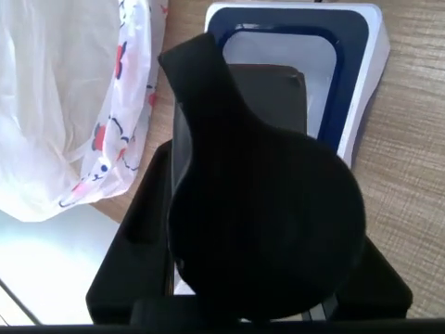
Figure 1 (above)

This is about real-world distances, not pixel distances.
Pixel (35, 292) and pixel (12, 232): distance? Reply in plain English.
The distance of pixel (35, 292) from pixel (12, 232) is about 417 mm.

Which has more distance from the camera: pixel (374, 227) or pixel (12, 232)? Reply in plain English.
Of pixel (12, 232) and pixel (374, 227), the one farther from the camera is pixel (12, 232).

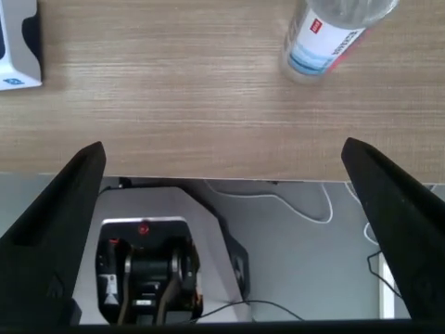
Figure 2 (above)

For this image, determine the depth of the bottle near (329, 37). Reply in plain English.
The distance from the camera to the bottle near (329, 37) is 210 mm.

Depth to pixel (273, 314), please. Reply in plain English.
From where the picture was taken, pixel (273, 314) is about 1037 mm away.

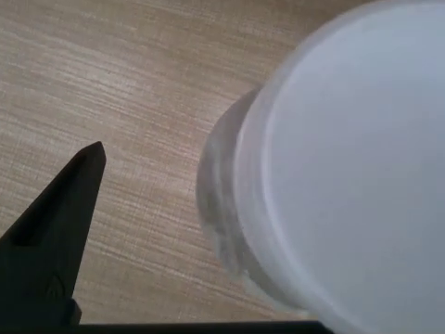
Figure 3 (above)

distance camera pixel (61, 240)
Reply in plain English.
The scene depth at pixel (61, 240) is 81 mm.

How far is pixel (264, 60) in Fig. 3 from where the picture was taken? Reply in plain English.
The estimated depth of pixel (264, 60) in Fig. 3 from the camera is 246 mm.

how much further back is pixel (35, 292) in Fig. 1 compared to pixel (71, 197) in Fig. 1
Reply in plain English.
Along the optical axis, pixel (35, 292) in Fig. 1 is offset behind pixel (71, 197) in Fig. 1 by 1502 mm.

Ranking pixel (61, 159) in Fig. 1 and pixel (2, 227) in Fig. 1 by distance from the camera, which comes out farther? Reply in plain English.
Of pixel (61, 159) in Fig. 1 and pixel (2, 227) in Fig. 1, the camera is farther from pixel (2, 227) in Fig. 1.

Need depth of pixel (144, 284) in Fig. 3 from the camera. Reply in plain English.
Pixel (144, 284) in Fig. 3 lies at roughly 218 mm from the camera.

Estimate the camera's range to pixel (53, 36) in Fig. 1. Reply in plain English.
The z-distance from the camera to pixel (53, 36) in Fig. 1 is 333 mm.

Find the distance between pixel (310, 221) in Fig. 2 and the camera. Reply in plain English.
Seen from the camera, pixel (310, 221) in Fig. 2 lies at a depth of 1038 mm.

